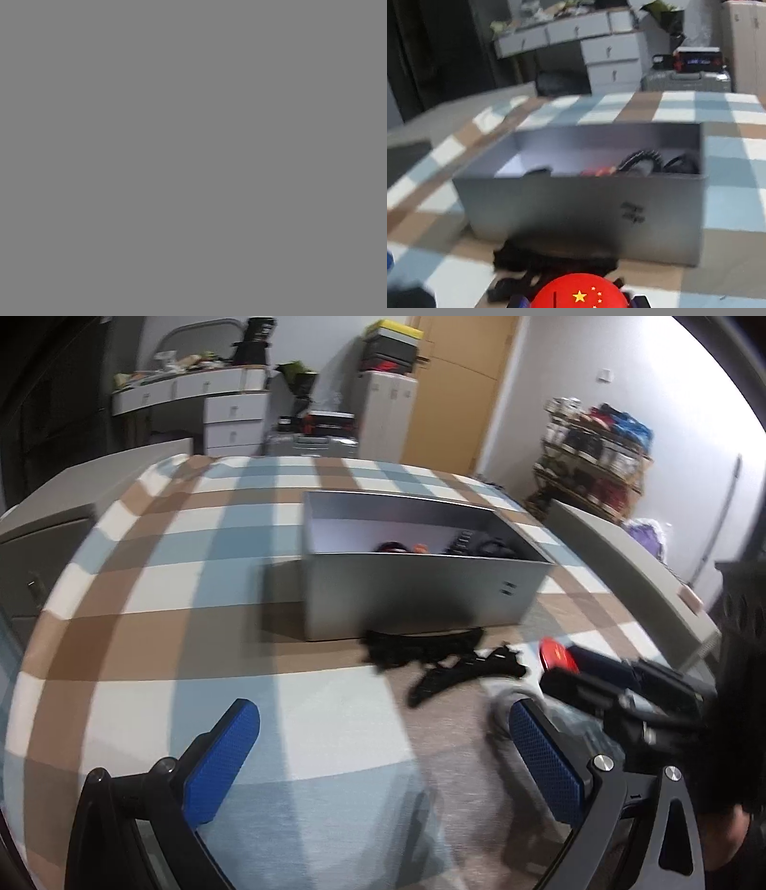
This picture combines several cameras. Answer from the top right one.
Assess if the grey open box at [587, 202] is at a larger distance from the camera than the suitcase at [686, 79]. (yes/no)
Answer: No.
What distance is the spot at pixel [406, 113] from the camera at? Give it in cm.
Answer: 258.3 centimeters.
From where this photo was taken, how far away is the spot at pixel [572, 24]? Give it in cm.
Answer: 168.8 centimeters.
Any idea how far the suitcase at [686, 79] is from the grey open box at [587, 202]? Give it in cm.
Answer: 138.9 centimeters.
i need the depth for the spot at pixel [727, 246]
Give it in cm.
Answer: 17.4 centimeters.
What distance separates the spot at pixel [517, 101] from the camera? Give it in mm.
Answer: 680 millimeters.
